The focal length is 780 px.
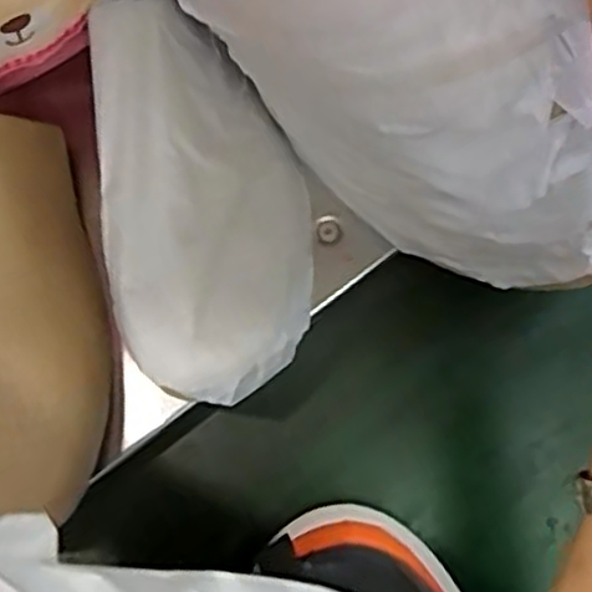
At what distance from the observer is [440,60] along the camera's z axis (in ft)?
0.97

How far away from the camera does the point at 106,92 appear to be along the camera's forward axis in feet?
1.33

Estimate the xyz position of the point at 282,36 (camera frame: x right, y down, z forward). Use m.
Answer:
(-0.006, -0.119, 0.346)

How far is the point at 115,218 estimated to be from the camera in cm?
41.2

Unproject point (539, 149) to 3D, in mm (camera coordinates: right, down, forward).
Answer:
(101, -61, 314)

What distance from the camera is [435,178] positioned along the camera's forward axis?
1.169 feet

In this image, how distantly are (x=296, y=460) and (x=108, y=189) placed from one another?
179 mm

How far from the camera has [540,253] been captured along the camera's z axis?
375mm

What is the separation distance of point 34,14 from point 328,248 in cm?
20.1

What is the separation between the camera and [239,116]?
0.44 meters

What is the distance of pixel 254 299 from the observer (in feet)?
1.34

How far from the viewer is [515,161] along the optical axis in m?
0.32

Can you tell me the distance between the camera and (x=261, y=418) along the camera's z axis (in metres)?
0.46

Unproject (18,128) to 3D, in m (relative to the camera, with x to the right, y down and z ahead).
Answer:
(-0.147, -0.091, 0.421)

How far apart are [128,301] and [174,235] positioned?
40 mm

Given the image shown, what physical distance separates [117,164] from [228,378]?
0.403ft
